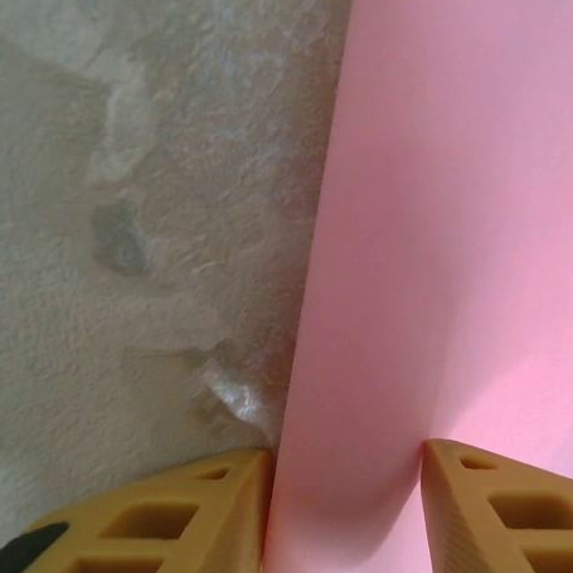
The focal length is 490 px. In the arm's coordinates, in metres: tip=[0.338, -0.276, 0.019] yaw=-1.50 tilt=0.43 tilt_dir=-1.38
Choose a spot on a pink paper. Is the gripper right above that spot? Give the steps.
Pink paper: at (525, 130)
Going straight down, the gripper lands at: (339, 463)
Offset right in the picture ≈ 0.035 m
Offset up in the picture ≈ 0.060 m
Picture right, in the arm's axes = (cos(yaw), sin(yaw)) = (cos(-1.50), sin(-1.50)) = (0.071, -0.997)
Picture up, in the arm's axes = (-sin(yaw), cos(yaw)) = (0.997, 0.071)
Move = offset right × picture right + offset up × picture up = 0.035 × (0.071, -0.997) + 0.060 × (0.997, 0.071) = (0.062, -0.031) m
New position = tip + move = (0.338, -0.276) + (0.062, -0.031) = (0.400, -0.307) m
Length of the move = √(0.062² + (-0.031)²) = 0.069 m
Lined up (within 0.02 m)? 0.069 ≥ 0.02, so no
